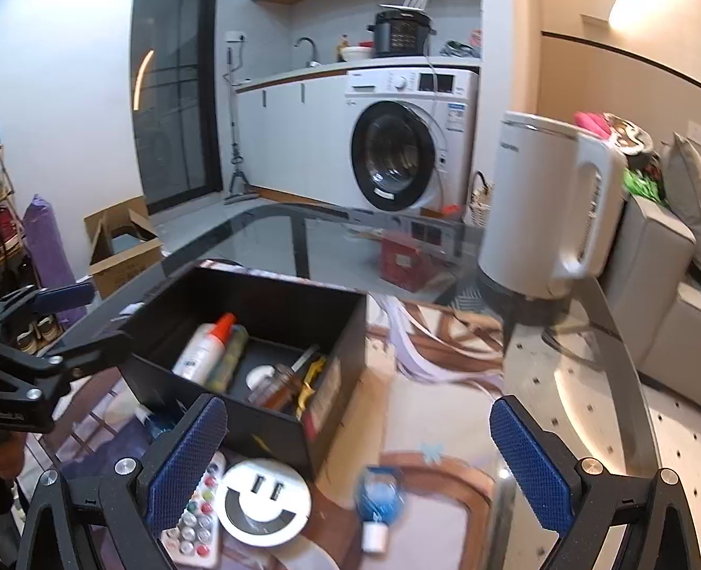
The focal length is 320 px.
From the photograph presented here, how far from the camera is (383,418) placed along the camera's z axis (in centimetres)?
22.6

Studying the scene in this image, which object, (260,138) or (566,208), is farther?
(260,138)

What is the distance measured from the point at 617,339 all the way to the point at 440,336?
0.802 ft

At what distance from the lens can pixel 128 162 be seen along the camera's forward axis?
3.876 feet

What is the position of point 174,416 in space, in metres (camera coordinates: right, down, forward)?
(-0.136, 0.097, 0.204)

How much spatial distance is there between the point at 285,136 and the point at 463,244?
170.9cm

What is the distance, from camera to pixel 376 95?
1.213 meters

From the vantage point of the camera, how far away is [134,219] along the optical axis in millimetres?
1123

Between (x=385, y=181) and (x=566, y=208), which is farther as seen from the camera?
(x=385, y=181)

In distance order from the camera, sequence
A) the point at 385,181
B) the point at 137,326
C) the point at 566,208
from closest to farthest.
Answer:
the point at 137,326 < the point at 566,208 < the point at 385,181

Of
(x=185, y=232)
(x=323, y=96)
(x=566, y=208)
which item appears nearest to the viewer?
(x=566, y=208)

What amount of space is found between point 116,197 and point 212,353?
1472mm

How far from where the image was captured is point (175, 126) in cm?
183.1

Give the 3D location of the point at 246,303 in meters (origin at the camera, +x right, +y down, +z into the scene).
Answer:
(-0.094, 0.016, 0.278)

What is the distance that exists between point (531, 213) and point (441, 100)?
953mm

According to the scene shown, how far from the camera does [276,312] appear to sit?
27.2 centimetres

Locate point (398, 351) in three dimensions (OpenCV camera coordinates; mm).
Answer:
(44, 61, 288)

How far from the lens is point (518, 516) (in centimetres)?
14.8

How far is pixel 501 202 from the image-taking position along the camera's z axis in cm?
37.4

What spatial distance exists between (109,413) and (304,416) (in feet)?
0.706

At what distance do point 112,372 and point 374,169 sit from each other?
1355mm

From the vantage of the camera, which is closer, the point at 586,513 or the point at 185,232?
the point at 586,513

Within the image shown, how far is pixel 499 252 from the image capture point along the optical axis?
393 mm
